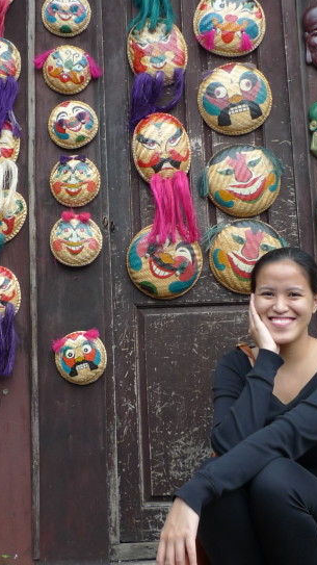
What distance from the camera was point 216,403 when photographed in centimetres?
209

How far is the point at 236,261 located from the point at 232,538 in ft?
3.54

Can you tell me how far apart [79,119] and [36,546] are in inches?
51.8

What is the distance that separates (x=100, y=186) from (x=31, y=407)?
73cm

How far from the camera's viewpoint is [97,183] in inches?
105

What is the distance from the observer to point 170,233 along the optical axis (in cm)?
270

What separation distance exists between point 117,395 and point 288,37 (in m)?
1.32

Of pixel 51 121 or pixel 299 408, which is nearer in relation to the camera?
pixel 299 408

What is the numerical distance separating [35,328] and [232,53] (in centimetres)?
113

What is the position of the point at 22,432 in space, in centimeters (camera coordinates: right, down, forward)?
(-41, 45, 255)

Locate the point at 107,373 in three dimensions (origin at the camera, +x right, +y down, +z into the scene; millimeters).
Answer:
(-161, 285, 2667)

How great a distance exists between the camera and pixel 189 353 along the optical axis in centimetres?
272

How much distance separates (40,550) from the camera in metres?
2.51

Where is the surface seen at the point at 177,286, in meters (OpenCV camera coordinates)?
(0.06, 0.01, 2.69)

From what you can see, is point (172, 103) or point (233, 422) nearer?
point (233, 422)

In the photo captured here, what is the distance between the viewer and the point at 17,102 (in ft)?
8.84

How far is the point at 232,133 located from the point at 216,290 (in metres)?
0.52

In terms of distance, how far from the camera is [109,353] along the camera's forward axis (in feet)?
8.71

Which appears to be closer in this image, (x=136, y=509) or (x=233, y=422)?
(x=233, y=422)

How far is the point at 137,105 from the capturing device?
2.76m

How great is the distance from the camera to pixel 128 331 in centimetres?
273
